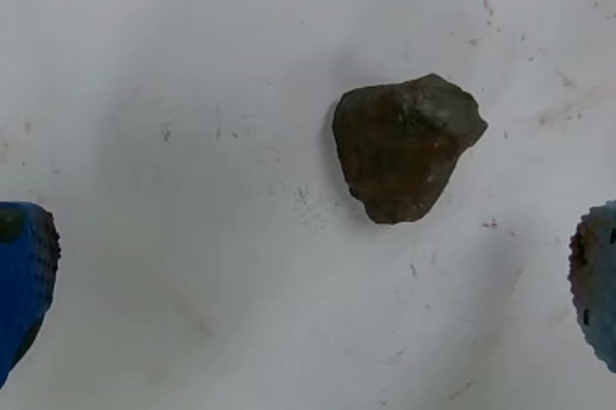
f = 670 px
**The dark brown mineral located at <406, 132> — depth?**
11.0 cm

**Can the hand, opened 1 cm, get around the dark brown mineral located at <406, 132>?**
nope

